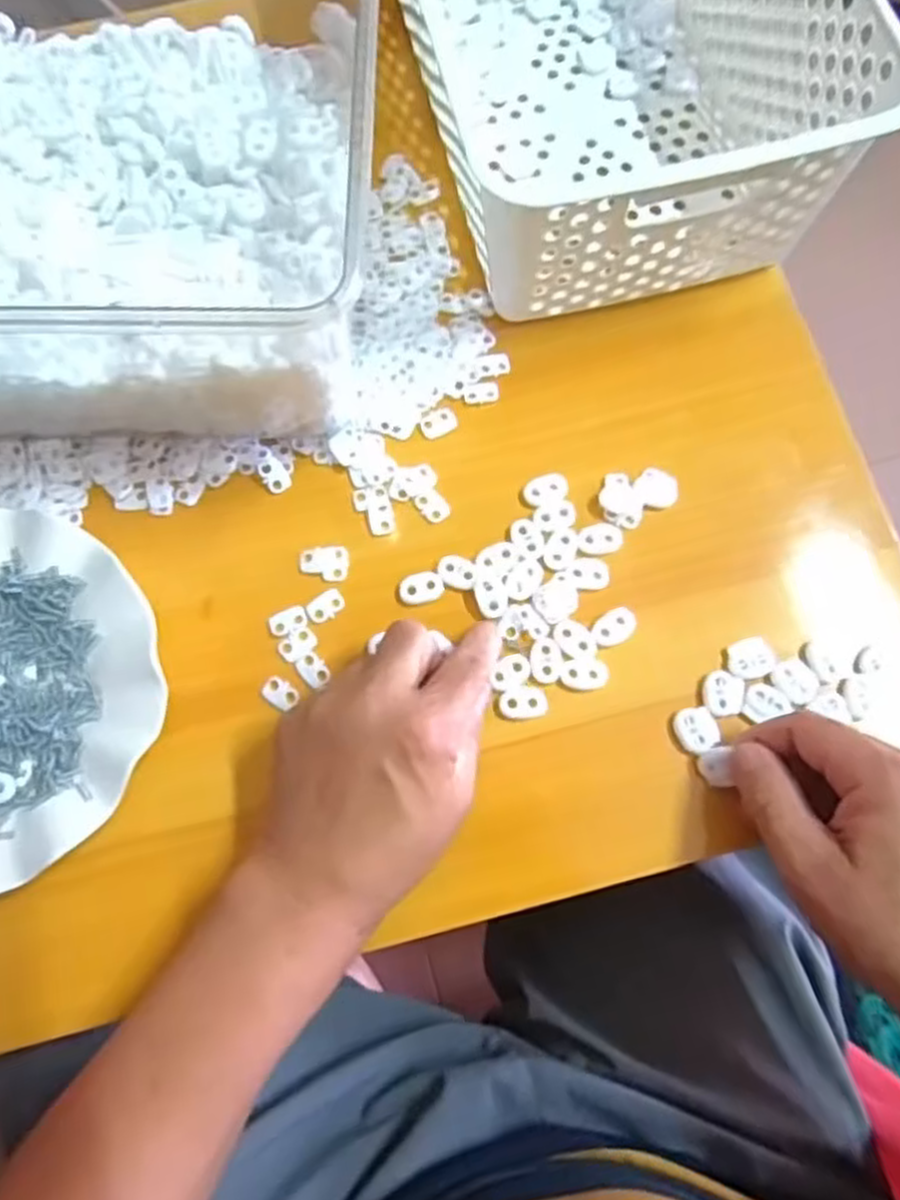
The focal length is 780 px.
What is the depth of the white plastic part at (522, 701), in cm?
38.3
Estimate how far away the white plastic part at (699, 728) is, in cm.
38.1
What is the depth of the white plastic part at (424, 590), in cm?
40.6
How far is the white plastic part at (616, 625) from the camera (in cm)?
39.6
